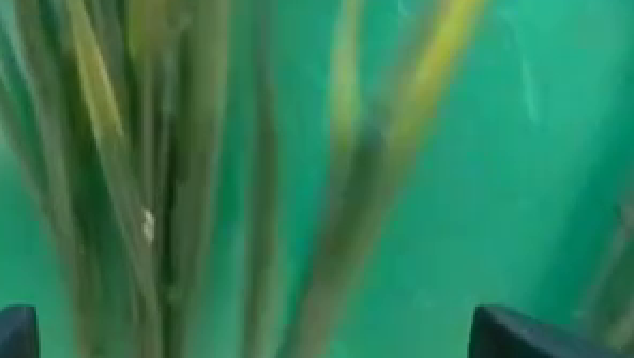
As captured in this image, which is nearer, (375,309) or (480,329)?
(480,329)

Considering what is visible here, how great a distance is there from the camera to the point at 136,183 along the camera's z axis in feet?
0.486

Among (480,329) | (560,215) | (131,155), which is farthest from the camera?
(560,215)

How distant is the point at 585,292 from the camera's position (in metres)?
0.181

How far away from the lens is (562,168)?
0.580 feet

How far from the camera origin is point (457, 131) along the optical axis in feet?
0.561

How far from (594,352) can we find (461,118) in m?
0.085

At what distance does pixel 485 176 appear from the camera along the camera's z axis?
0.569ft

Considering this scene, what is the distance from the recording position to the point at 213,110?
15.3 centimetres

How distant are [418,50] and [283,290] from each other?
6.4cm

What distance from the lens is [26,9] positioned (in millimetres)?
145

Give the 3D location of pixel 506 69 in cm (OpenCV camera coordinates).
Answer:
(4.3, -2.5, 17.2)

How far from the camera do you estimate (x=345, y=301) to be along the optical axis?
169mm

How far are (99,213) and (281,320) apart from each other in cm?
5.0

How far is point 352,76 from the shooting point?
0.165 meters

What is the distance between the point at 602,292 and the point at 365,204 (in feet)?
0.210

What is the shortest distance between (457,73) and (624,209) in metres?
0.053

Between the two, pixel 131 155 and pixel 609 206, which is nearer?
pixel 131 155

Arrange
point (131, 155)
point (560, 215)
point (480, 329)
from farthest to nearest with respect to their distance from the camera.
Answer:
point (560, 215) → point (131, 155) → point (480, 329)

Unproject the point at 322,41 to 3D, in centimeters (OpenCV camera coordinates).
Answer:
(0.1, -3.1, 16.3)

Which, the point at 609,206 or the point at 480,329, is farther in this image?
the point at 609,206

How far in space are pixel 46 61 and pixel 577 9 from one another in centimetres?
12.2

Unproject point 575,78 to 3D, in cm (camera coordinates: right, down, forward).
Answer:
(5.9, -2.3, 17.5)
